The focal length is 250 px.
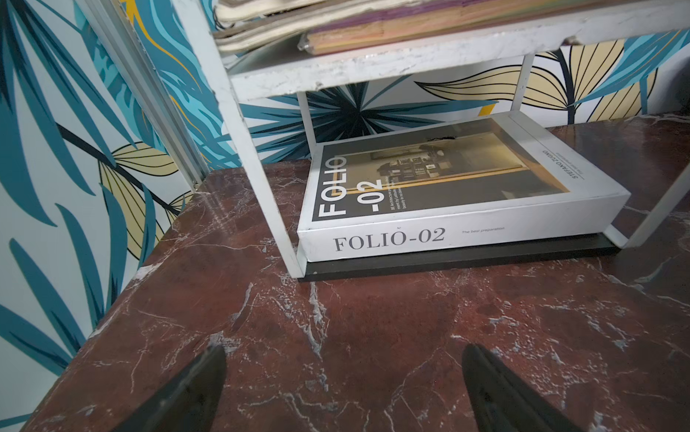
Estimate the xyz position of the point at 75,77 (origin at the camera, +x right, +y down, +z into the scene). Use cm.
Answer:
(-32.6, -15.7, 29.5)

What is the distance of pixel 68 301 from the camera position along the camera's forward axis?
0.271 meters

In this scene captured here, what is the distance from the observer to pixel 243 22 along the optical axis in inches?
5.09

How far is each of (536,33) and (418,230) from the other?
14.2 cm

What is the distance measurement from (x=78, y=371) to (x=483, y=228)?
0.372m

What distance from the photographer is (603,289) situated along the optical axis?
0.203 meters

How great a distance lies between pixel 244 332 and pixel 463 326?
183 mm

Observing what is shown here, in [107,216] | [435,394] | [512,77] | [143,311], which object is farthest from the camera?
[512,77]

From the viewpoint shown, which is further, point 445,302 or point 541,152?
point 541,152

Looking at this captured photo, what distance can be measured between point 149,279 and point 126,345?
0.236 feet

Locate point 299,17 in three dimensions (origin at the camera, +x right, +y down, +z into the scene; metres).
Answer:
(-0.022, -0.090, 0.119)

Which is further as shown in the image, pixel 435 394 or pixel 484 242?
pixel 484 242

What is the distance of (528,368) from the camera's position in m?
0.172

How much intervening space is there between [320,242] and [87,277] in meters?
0.292

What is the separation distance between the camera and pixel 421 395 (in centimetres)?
16.9

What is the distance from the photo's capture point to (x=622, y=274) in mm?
209

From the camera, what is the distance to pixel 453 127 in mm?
319

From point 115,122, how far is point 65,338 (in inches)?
10.09

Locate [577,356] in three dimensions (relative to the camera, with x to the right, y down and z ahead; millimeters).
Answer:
(160, 90, 173)

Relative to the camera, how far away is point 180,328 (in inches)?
9.01

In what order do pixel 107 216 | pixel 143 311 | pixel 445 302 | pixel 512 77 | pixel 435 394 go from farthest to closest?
pixel 512 77 → pixel 107 216 → pixel 143 311 → pixel 445 302 → pixel 435 394

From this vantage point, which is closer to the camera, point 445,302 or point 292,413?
point 292,413

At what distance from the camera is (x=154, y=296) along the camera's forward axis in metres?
0.260
